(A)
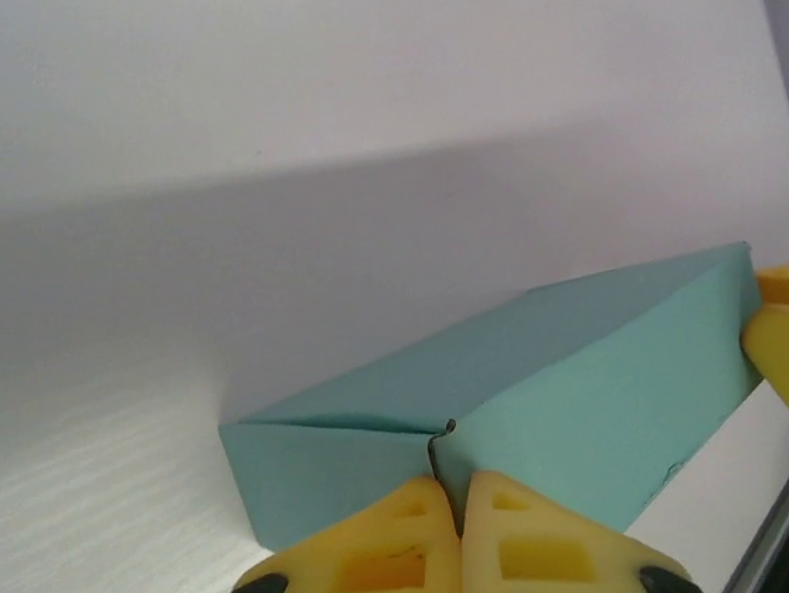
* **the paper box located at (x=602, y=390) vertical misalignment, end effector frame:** 2 mm up
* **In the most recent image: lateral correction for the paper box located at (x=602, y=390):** Right
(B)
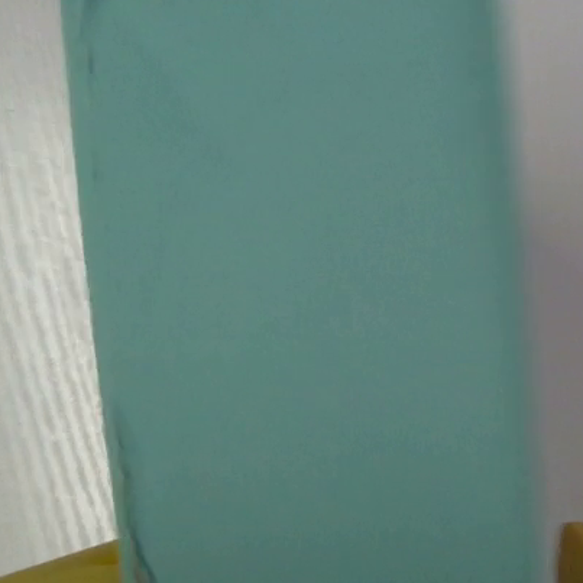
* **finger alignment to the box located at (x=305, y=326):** 7 mm left; 47 mm up
